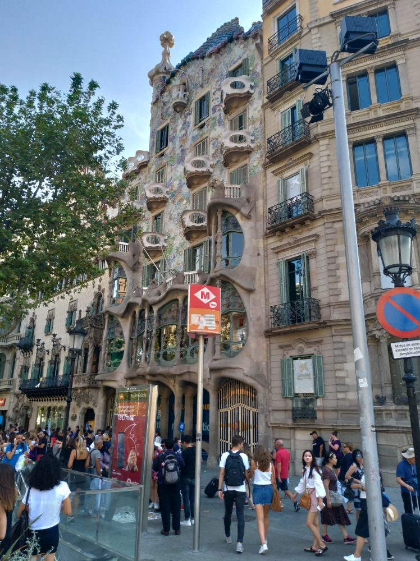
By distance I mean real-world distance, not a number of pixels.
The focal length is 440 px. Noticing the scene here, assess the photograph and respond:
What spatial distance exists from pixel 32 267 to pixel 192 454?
826 cm

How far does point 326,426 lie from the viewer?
16.5 m

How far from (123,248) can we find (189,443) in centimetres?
2294

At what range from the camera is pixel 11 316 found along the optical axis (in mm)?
14188

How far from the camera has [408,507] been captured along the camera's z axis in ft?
27.9

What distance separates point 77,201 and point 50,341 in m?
28.6

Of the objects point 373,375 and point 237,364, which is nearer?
point 373,375

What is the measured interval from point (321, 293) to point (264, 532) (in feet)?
38.2

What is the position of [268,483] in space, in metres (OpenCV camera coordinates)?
(1.02, 3.55, 7.74)

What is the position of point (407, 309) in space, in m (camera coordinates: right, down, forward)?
(2.77, 0.40, 6.20)

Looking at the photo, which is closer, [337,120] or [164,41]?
[337,120]

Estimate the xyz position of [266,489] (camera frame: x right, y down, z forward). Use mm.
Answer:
(992, 3642, 7719)

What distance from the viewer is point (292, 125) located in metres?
21.2

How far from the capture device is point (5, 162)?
47.5 ft

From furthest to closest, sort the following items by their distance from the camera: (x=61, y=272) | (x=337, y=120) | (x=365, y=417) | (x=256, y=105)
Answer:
1. (x=256, y=105)
2. (x=61, y=272)
3. (x=337, y=120)
4. (x=365, y=417)

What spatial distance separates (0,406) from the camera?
4684 cm

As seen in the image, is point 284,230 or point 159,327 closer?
point 284,230

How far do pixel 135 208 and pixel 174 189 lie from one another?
410 inches

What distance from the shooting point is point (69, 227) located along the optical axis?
50.8 ft

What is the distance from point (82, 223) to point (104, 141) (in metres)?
3.46

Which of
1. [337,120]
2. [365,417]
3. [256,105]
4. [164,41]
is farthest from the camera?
[164,41]

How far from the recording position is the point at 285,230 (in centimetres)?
2012

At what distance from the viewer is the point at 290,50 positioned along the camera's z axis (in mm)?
22547
